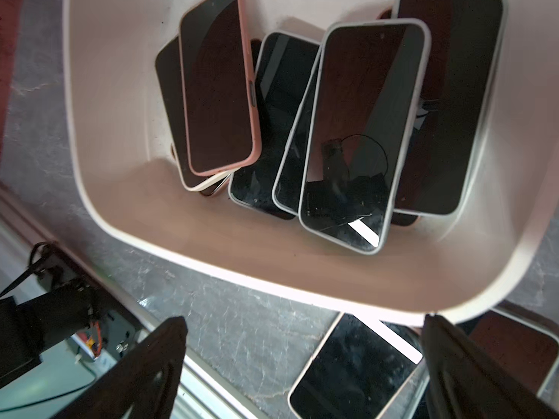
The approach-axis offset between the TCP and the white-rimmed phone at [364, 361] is 3.4in.
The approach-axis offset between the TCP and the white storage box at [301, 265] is 3.6in.
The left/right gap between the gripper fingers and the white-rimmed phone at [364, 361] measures 2.3in right.
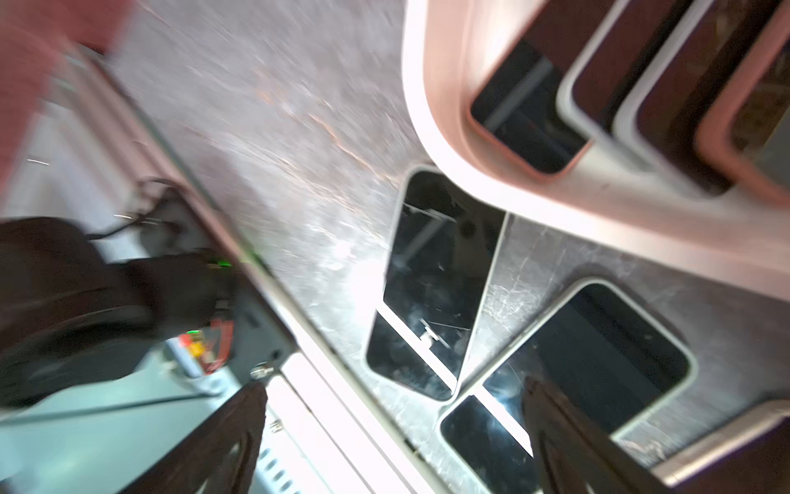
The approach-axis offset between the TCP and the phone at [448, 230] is 4.7in.
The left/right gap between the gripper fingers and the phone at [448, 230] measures 1.6in right.
